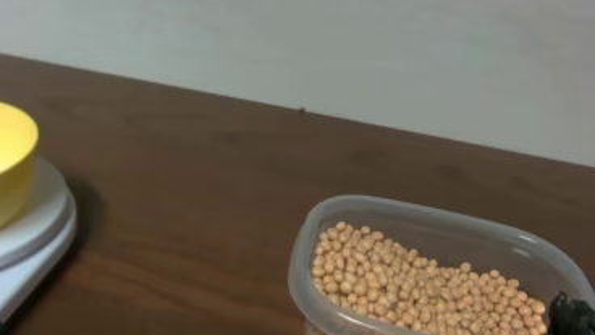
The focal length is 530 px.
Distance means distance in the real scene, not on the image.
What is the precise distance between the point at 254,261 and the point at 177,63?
321 mm

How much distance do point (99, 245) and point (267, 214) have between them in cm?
13.5

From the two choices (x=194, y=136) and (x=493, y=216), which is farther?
(x=194, y=136)

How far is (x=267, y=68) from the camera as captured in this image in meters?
0.598

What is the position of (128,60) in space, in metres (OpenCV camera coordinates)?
(-0.203, -0.127, 0.619)

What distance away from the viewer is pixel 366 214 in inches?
12.88

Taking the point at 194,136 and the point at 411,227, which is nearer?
the point at 411,227

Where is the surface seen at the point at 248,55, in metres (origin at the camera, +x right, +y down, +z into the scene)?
(-0.057, -0.126, 0.594)

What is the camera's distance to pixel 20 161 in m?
0.290

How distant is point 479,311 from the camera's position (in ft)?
0.989

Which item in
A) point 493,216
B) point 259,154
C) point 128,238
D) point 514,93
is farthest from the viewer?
point 514,93

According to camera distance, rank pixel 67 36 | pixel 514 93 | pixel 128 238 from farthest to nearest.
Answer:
pixel 67 36 > pixel 514 93 > pixel 128 238

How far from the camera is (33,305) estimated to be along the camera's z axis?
30.8 cm

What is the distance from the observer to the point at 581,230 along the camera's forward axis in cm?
48.2

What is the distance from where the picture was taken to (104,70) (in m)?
0.630

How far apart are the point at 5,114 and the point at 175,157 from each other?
0.172m

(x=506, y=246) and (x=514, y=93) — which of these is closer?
(x=506, y=246)

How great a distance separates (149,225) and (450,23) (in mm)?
362

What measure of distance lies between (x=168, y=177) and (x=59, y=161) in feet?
0.324

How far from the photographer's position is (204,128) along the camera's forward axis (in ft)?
1.793

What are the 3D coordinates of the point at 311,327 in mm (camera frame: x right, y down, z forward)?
(7, 82, 269)

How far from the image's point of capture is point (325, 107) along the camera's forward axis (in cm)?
61.0

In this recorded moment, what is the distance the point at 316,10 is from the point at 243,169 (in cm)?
19.5
